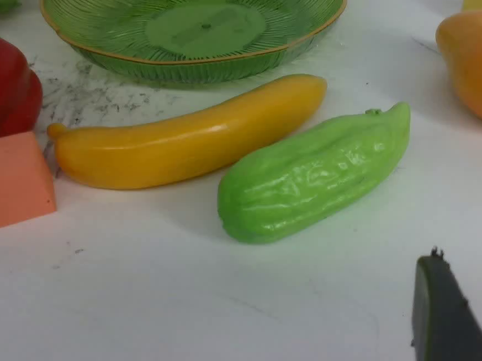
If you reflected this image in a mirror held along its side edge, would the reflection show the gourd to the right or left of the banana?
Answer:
Left.
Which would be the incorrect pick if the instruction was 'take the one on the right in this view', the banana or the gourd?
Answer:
The banana.
